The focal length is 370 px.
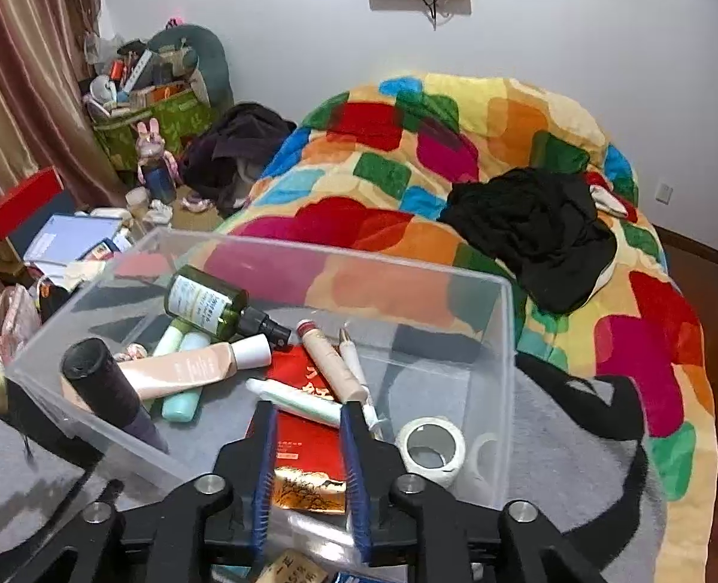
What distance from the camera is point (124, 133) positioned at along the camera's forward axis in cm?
141.5

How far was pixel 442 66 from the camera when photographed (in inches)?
53.18

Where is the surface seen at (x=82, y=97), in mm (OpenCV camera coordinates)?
(-1382, -1082, 1338)

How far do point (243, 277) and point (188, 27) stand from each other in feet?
6.085

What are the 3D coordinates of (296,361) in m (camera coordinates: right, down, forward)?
(-0.042, 0.047, 0.242)

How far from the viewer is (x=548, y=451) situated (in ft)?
0.613

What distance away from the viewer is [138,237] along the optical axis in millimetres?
804

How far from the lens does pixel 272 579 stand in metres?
0.126

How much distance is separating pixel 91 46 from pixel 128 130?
67.6cm

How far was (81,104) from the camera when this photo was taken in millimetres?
1327

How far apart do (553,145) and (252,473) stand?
0.824 metres

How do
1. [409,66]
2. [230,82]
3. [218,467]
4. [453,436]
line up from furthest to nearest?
[230,82] → [409,66] → [453,436] → [218,467]

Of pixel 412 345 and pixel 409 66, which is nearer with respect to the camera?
pixel 412 345

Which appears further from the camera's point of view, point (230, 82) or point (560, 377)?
point (230, 82)

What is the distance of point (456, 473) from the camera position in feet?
0.537

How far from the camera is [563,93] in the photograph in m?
1.248

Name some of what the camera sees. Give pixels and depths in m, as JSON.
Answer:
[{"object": "peach tube", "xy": [191, 369], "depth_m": 0.213}, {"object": "box", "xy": [508, 345], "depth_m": 0.165}, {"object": "dark cylinder", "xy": [114, 389], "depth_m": 0.138}, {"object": "red packet", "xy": [311, 441], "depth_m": 0.178}, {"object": "tape roll", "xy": [430, 443], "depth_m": 0.177}, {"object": "multicoloured quilt", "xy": [430, 123], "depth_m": 0.715}]

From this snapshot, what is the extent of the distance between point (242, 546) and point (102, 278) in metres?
0.220
